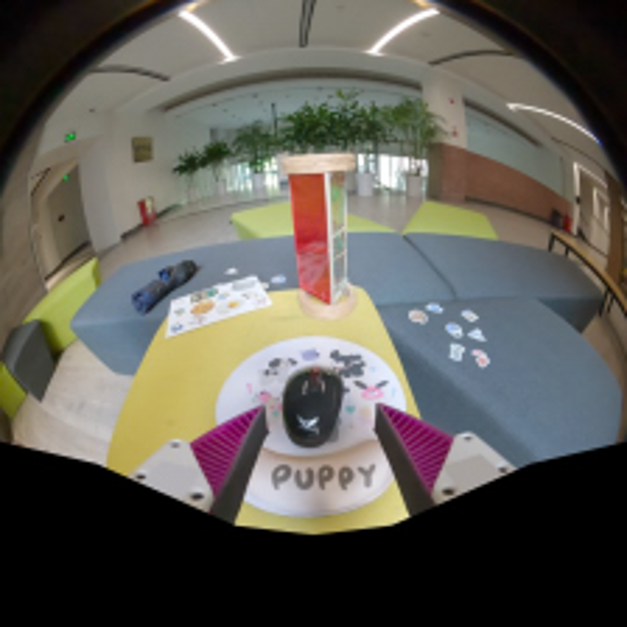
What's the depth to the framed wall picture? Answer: Approx. 127in.
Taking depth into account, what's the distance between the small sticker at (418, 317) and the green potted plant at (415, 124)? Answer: Approx. 165in.
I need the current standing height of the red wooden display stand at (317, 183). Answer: Approx. 9in.
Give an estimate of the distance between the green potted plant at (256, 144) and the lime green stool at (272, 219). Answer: Approx. 200in.
